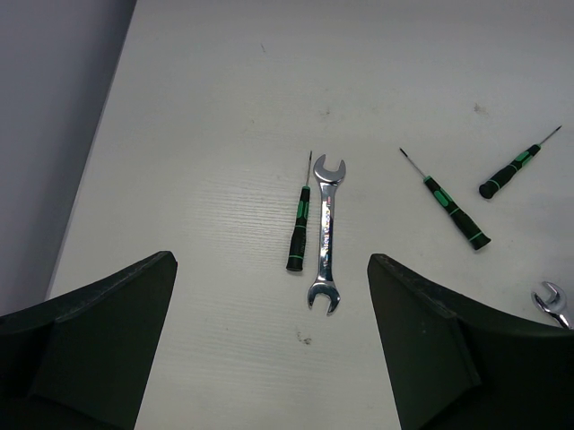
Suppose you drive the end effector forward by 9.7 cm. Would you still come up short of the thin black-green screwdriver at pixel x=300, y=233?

yes

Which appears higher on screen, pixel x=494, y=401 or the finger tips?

In the picture, the finger tips appear higher than pixel x=494, y=401.

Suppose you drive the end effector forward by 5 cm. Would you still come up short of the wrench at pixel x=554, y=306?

yes

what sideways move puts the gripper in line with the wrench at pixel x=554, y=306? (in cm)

From here, 29.0 cm to the right.

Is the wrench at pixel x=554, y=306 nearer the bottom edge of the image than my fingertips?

Yes.

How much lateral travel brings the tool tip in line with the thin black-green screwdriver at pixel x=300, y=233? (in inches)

0.9 in to the right, approximately.

